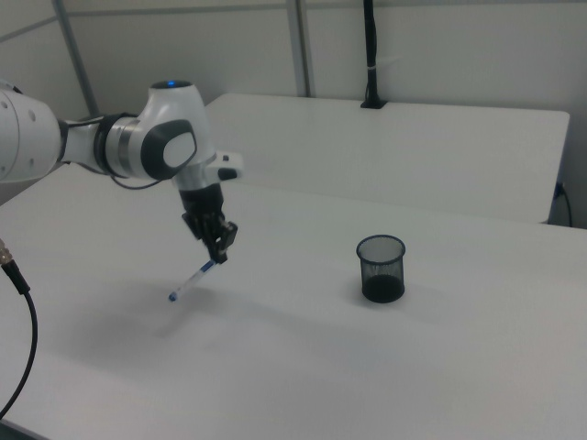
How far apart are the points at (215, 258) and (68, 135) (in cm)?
37.8
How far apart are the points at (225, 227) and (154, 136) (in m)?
0.240
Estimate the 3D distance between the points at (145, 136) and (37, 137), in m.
0.199
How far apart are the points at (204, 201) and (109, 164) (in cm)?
17.9
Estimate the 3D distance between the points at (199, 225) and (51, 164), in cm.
38.4
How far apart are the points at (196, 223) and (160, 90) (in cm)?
26.8
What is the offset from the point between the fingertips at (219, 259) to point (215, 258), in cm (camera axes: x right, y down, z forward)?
-0.9, -0.2, 0.1
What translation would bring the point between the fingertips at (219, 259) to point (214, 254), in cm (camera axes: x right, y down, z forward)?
-1.0, -1.1, -0.4
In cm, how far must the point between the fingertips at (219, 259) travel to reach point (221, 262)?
1.7
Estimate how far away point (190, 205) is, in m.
0.986
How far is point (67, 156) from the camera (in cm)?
83.5
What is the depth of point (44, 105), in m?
0.679
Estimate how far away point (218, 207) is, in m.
1.001
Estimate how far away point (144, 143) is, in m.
0.826
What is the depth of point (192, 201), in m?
0.979
